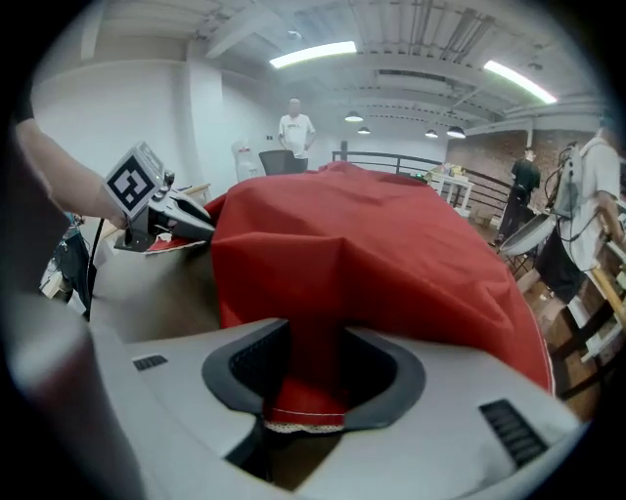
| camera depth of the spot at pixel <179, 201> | 0.2 m |
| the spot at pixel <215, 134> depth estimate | 1.6 m |
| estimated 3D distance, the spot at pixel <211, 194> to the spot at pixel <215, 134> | 0.9 m |
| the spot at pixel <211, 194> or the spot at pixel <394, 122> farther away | The spot at pixel <394, 122> |
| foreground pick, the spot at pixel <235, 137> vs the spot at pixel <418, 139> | The spot at pixel <235, 137> |
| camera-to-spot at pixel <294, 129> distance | 1.9 m |
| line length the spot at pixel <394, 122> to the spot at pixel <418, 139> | 1.2 m |
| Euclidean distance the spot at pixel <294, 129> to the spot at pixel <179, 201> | 2.4 m |
